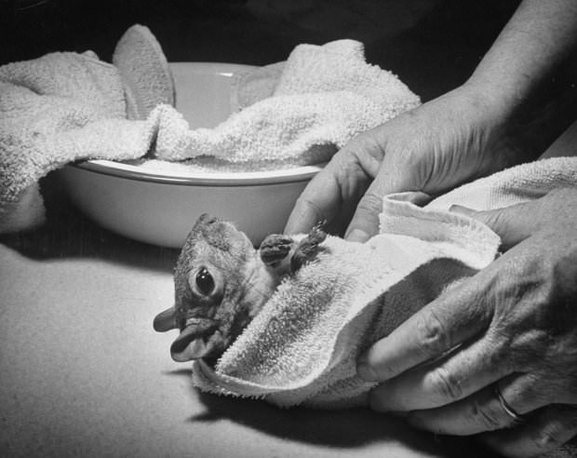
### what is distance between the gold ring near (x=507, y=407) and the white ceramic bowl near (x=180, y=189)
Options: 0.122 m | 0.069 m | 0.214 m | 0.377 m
0.214 m

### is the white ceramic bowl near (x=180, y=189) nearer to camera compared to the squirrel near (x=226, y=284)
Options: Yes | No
No

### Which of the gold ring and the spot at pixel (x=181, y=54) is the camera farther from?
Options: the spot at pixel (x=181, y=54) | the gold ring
the spot at pixel (x=181, y=54)

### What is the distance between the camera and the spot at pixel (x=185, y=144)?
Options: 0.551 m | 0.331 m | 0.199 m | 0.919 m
0.551 m

